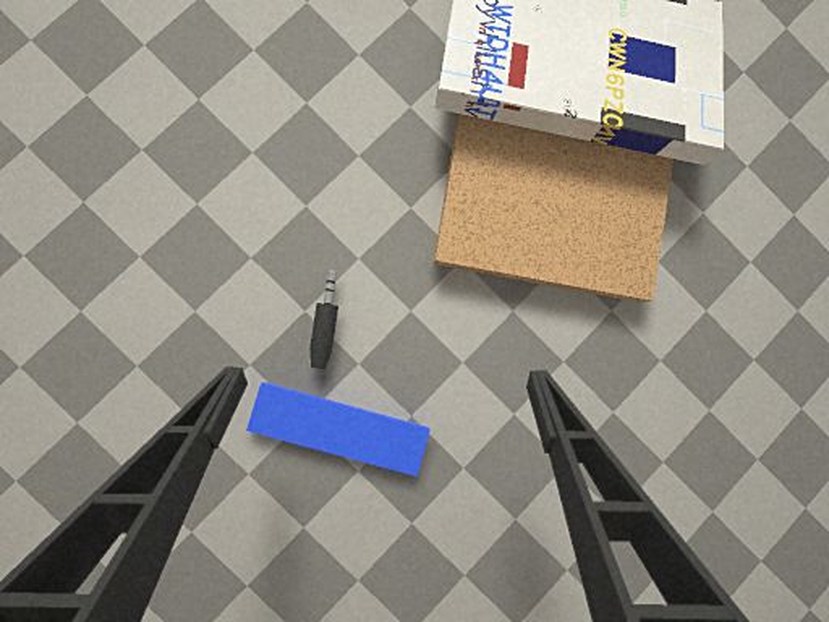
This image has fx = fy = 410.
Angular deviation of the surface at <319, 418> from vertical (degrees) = 90
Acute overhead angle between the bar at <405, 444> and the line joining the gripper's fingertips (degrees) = 15
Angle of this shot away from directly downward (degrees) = 5
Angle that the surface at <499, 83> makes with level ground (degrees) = 10
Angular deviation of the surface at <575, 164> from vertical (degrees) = 90
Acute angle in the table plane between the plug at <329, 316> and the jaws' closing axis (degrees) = 83
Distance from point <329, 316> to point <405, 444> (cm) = 6.0
